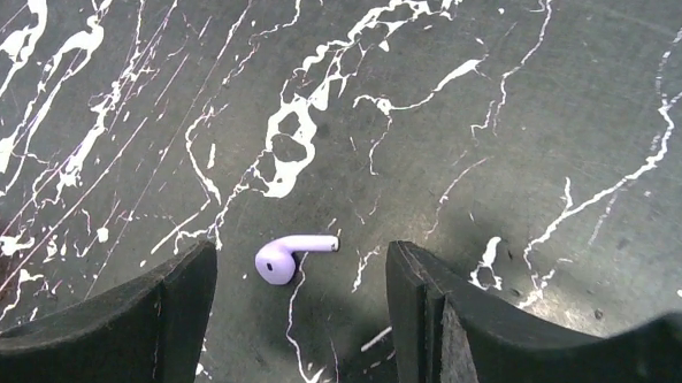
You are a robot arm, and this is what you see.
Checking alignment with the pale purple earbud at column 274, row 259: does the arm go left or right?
left
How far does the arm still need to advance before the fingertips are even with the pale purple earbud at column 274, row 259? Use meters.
0.011
